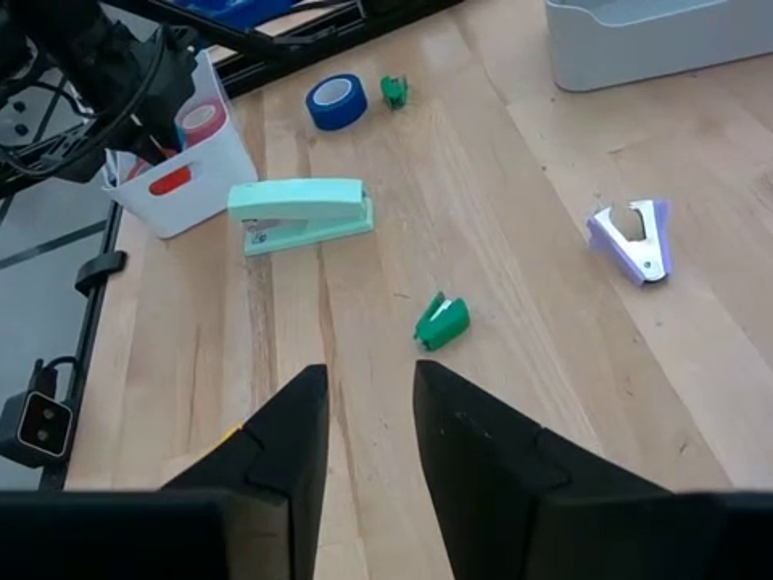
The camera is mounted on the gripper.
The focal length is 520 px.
Query: After a 670 millimeters push forward along its pointing axis, is the end effector still shy of the white bin at (216, 161)? True or false?
Result: False.
Query: Can you see if the white bin at (216, 161) is left of the fingertips? True or false?
Result: True.
Query: Should the TCP slide left or right to align with the purple staple remover at (643, 255)?
Result: Right.
Query: How far forward, along the gripper's axis, is the mint-green stapler at (295, 211) from the tips of the jaws?
Result: 326 millimeters.
Query: What lateral offset do the fingertips have to make up to be aligned with the mint-green stapler at (295, 211)?
Result: Left by 30 millimeters.
